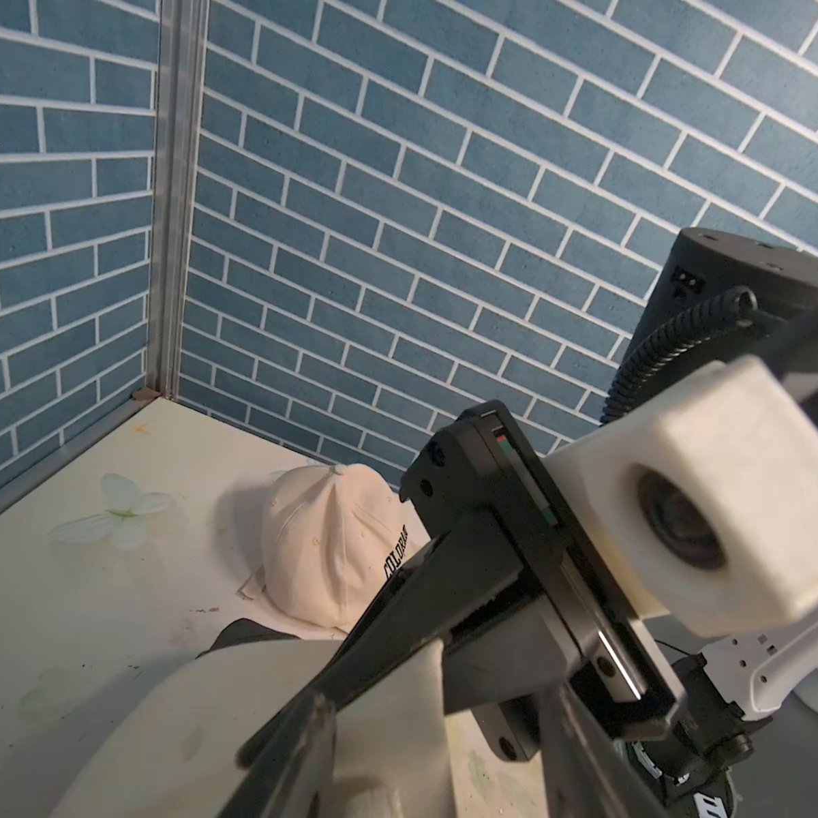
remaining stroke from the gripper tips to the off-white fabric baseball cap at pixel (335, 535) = 33.4 cm
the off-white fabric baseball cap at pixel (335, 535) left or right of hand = Left
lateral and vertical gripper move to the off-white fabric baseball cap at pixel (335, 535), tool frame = Left by 10.8 cm and down by 22.2 cm
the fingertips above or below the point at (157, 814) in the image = Above
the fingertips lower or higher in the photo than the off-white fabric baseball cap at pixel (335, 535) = Lower
